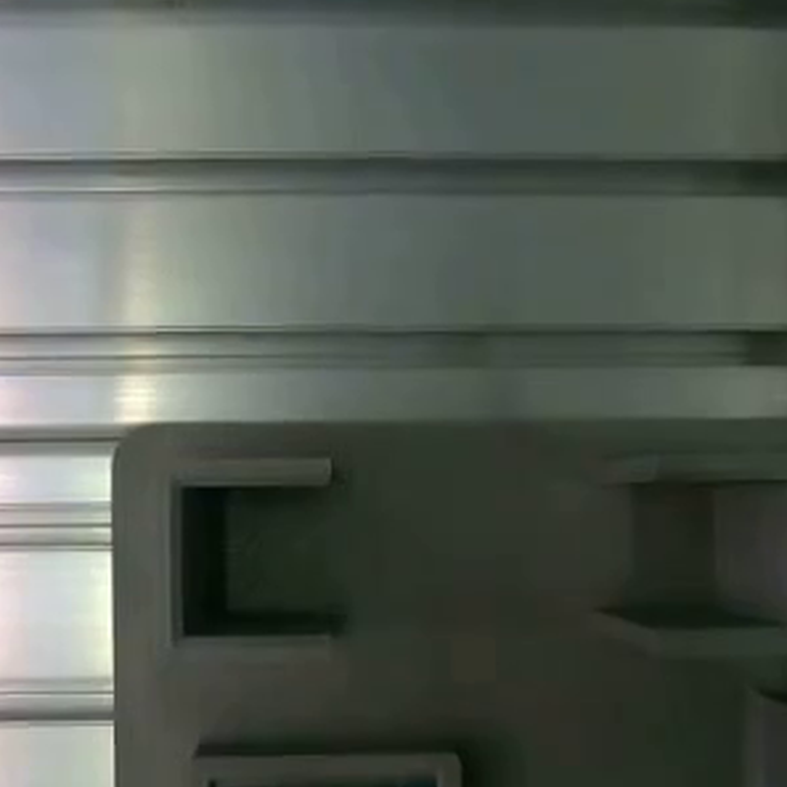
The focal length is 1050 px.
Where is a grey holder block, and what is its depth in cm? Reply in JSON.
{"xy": [724, 573], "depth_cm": 22.9}
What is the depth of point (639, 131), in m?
0.240
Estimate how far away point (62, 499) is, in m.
0.237
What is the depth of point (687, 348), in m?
0.241
